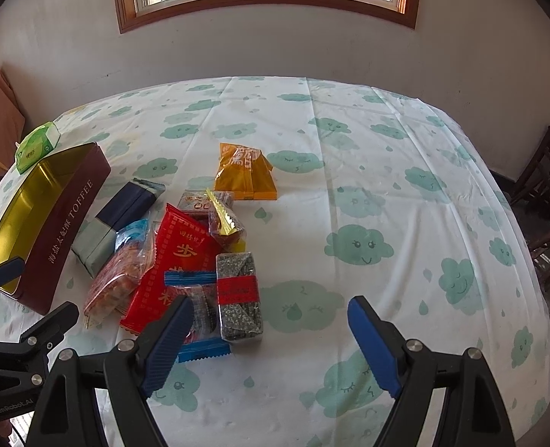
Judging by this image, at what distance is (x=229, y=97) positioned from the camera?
408 millimetres

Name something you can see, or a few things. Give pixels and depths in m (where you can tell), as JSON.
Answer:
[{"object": "red band", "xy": [237, 296]}, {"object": "cloud-print tablecloth", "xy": [388, 197], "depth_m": 0.248}, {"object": "red packet", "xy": [179, 262], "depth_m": 0.163}, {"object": "orange pouch", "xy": [244, 170], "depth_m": 0.232}]

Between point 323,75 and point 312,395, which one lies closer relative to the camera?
point 312,395

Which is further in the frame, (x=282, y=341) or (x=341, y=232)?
(x=341, y=232)

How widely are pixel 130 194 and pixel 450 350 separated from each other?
1.184 feet

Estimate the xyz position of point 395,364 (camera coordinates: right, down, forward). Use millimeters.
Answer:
(41, 47, 61)

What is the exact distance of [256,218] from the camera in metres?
0.23

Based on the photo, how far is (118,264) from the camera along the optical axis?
14.3 cm

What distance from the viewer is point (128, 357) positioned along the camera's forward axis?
0.06 meters

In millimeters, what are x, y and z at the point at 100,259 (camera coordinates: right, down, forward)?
(-170, 33, 179)

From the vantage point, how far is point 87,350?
0.14 metres

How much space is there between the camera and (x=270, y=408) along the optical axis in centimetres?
12.5

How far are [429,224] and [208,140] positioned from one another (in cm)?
30.8

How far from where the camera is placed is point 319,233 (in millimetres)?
216

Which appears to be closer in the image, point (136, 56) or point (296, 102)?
point (296, 102)

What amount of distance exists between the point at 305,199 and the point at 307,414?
0.651ft

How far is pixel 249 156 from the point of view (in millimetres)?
229

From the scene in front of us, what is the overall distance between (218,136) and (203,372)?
11.67 inches
